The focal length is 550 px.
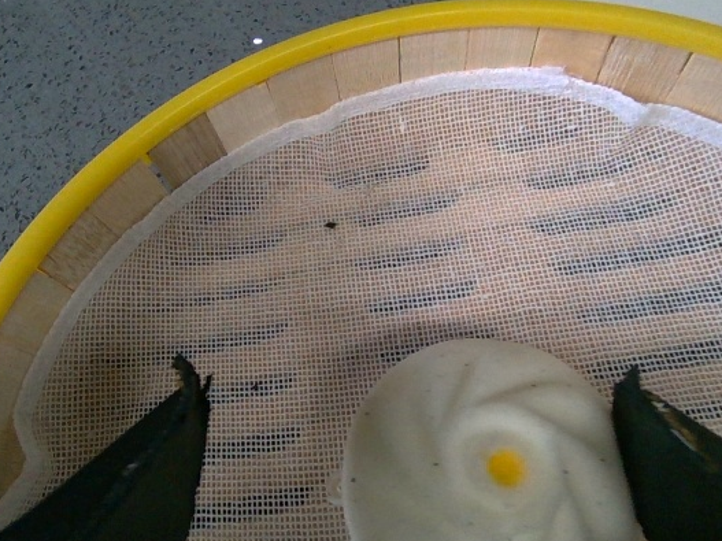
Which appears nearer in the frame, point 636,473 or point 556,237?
point 636,473

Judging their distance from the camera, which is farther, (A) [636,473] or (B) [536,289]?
(B) [536,289]

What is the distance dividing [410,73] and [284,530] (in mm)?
115

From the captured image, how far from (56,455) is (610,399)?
0.410 feet

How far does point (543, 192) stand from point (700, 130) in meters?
0.038

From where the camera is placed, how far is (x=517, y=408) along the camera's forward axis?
0.311 ft

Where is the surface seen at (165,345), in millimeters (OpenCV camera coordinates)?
(-49, 19, 137)

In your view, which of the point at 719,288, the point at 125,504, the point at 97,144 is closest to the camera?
the point at 125,504

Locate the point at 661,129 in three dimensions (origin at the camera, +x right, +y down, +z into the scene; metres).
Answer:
(0.075, -0.035, 0.137)

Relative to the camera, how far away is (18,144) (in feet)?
0.713

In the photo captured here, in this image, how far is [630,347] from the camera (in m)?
0.129

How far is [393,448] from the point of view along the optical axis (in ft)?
0.308

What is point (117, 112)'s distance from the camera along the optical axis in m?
0.219

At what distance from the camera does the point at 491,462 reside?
0.293ft

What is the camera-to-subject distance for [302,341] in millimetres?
138

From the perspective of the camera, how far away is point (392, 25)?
0.134 meters

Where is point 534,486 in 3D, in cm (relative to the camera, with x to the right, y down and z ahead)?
(2.8, 3.5, 8.7)

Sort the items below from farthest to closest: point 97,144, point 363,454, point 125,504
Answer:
1. point 97,144
2. point 363,454
3. point 125,504

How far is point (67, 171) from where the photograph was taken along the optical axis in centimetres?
20.9

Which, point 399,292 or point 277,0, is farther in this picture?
point 277,0

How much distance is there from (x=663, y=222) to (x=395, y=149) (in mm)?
72

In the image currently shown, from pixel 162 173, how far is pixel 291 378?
0.197 ft

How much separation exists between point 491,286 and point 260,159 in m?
0.070
